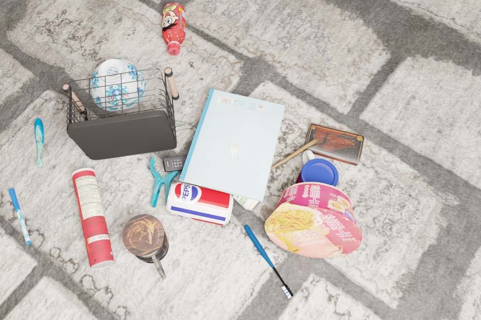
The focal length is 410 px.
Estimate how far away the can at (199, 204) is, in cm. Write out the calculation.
Edges: (168, 196), (231, 210)
Actual size parallel to the image plane ≈ 13.7 cm
Size in the image = √((231 − 168)² + (210 − 196)²) = 65 px
Depth = focal length × actual size / size in the image = 410 × 13.7 / 65 = 86.4 cm
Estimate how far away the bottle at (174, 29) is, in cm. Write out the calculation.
Edges: (173, 2), (173, 55)
Actual size parallel to the image plane ≈ 13.8 cm
Size in the image = 55 − 2 = 53 px
Depth = focal length × actual size / size in the image = 410 × 13.8 / 53 = 106.8 cm
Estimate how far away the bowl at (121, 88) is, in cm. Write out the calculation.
Edges: (89, 84), (146, 84)
Actual size parallel to the image plane ≈ 13.9 cm
Size in the image = 146 − 89 = 57 px
Depth = focal length × actual size / size in the image = 410 × 13.9 / 57 = 100.0 cm
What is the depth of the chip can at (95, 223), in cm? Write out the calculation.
Edges: (82, 168), (102, 267)
Actual size parallel to the image plane ≈ 21.8 cm
Size in the image = √((102 − 82)² + (267 − 168)²) = 101 px
Depth = focal length × actual size / size in the image = 410 × 21.8 / 101 = 88.5 cm
